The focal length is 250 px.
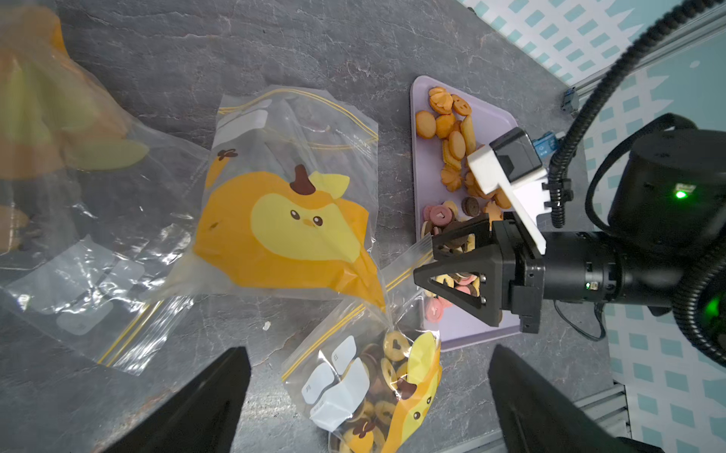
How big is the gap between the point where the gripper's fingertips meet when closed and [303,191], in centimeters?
11.6

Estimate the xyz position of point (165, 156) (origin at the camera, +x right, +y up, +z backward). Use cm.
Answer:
(-18.4, 5.3, -23.1)

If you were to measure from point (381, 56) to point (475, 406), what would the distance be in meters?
0.50

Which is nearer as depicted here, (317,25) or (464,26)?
(317,25)

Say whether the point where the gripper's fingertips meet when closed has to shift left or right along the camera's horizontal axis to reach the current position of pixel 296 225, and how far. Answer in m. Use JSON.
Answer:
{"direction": "left", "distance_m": 0.045}

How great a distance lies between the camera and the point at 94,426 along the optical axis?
187 millimetres

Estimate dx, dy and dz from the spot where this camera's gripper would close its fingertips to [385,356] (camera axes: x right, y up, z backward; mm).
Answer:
(18, -71, -146)

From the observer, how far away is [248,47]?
28.4 cm

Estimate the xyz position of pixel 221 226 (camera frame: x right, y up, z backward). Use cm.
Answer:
(-9.0, -0.4, -15.7)

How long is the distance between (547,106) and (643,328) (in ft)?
1.72

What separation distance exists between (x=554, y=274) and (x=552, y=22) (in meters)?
0.65

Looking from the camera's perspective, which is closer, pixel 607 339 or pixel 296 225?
pixel 296 225

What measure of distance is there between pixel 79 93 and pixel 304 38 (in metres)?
0.23

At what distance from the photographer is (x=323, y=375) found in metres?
0.20

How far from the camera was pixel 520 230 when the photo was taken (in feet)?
0.74

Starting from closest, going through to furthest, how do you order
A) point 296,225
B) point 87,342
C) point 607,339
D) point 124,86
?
1. point 296,225
2. point 87,342
3. point 124,86
4. point 607,339

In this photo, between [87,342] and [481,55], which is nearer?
[87,342]

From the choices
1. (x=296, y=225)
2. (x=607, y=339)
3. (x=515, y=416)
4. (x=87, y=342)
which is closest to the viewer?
(x=515, y=416)

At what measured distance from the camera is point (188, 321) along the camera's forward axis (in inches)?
8.75

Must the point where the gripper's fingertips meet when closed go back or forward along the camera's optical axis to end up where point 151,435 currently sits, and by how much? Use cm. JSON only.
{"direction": "back", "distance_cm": 3.7}

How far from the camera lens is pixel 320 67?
0.32 m

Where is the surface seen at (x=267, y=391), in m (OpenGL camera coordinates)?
(-0.095, -0.155, -0.243)

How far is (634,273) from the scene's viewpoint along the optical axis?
18.7cm

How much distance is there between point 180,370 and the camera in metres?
0.21

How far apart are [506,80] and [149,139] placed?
2.026ft

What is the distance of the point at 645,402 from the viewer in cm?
55.0
